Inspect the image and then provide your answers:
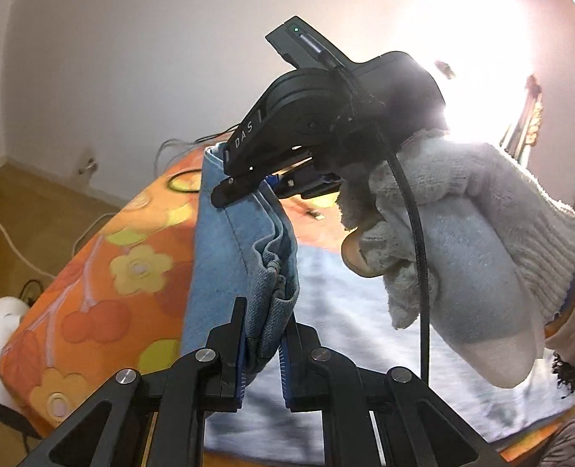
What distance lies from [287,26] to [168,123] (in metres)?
0.554

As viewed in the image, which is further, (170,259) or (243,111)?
(243,111)

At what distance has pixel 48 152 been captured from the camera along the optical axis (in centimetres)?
62.0

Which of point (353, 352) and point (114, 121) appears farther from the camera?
point (114, 121)

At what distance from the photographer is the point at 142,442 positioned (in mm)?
45

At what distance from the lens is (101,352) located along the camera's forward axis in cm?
13.2

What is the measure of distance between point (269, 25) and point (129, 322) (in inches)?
22.35

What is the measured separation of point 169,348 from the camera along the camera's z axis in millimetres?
154

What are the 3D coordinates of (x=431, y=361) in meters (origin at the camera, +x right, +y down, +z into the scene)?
(0.143, 0.122, 0.202)

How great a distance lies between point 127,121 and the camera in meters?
0.566

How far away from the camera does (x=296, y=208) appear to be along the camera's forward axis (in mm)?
366

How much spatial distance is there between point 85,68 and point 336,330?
2.817 ft

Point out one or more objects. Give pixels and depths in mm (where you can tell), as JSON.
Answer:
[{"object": "pants", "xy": [268, 316]}, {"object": "grey glove", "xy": [529, 217]}, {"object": "orange flowered table", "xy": [107, 278], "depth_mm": 182}]

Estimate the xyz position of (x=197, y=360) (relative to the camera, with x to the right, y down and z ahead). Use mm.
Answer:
(-27, 39, 70)

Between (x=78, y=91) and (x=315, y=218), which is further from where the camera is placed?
(x=78, y=91)

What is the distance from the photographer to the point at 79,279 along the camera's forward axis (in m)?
0.170

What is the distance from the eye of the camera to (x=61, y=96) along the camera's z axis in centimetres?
49.9

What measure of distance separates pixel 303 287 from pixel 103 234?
211 millimetres
